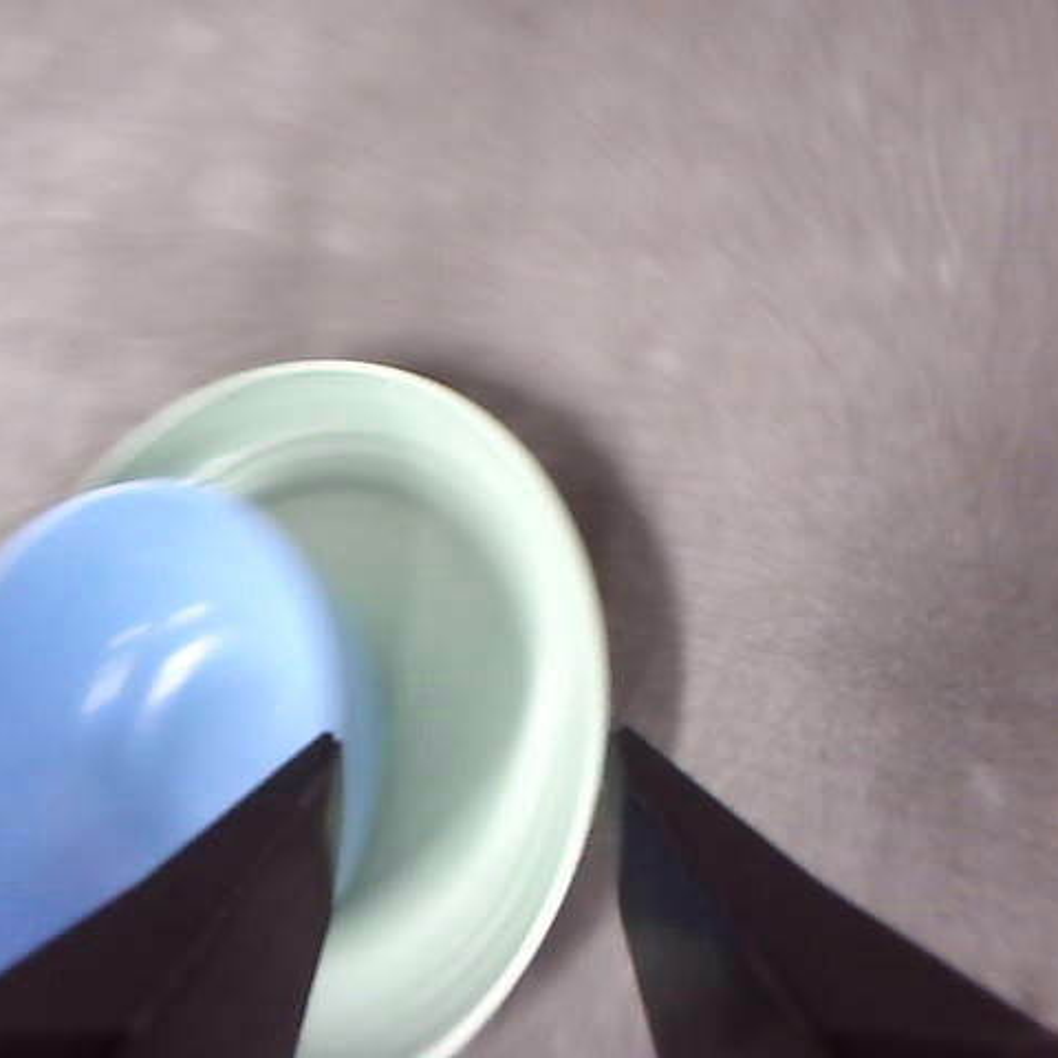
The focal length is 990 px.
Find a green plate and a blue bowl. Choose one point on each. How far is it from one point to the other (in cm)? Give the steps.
Green plate: pixel (435, 527), depth ≈ 27.8 cm
Blue bowl: pixel (146, 651), depth ≈ 29.7 cm
Difference in the image plane ≈ 9.4 cm
Depth difference = 29.7 − 27.8 = 1.9 cm
Distance = √(difference in the image plane² + depth difference²) = √(9.4² + 1.9²) = 9.6 cm
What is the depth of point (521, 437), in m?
0.277
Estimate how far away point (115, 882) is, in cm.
27.4
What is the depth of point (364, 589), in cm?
28.5
